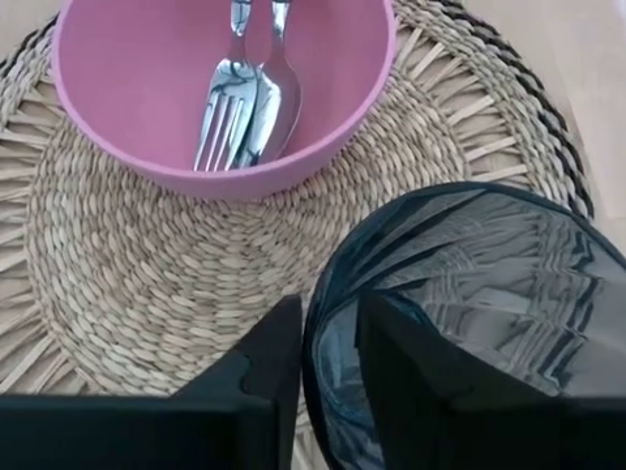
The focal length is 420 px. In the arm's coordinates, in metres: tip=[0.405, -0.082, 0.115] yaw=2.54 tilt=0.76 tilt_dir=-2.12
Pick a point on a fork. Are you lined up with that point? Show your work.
Fork: at (221, 106)
Where the gripper would land, going straight down: (317, 359)
Offset right in the picture ≈ -0.050 m
Offset up in the picture ≈ 0.131 m
Picture right, in the arm's axes = (cos(yaw), sin(yaw)) = (cos(2.54), sin(2.54)) = (-0.824, 0.566)
Picture up, in the arm's axes = (-sin(yaw), cos(yaw)) = (-0.566, -0.824)
Move = offset right · picture right + offset up · picture up = -0.050 · (-0.824, 0.566) + 0.131 · (-0.566, -0.824) = (-0.033, -0.136) m
New position = tip + move = (0.405, -0.082) + (-0.033, -0.136) = (0.372, -0.218) m
Distance to move = √((-0.033)² + (-0.136)²) = 0.140 m
Lined up (within 0.02 m)? 0.140 ≥ 0.02, so no
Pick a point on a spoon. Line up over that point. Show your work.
Spoon: at (277, 97)
Where the gripper would land, going straight down: (317, 359)
Offset right in the picture ≈ -0.018 m
Offset up in the picture ≈ 0.129 m
Picture right, in the arm's axes = (cos(yaw), sin(yaw)) = (cos(2.54), sin(2.54)) = (-0.824, 0.566)
Picture up, in the arm's axes = (-sin(yaw), cos(yaw)) = (-0.566, -0.824)
Move = offset right · picture right + offset up · picture up = -0.018 · (-0.824, 0.566) + 0.129 · (-0.566, -0.824) = (-0.058, -0.116) m
New position = tip + move = (0.405, -0.082) + (-0.058, -0.116) = (0.347, -0.198) m
Distance to move = √((-0.058)² + (-0.116)²) = 0.130 m
Lined up to begin with (within 0.02 m)? 0.130 ≥ 0.02, so no
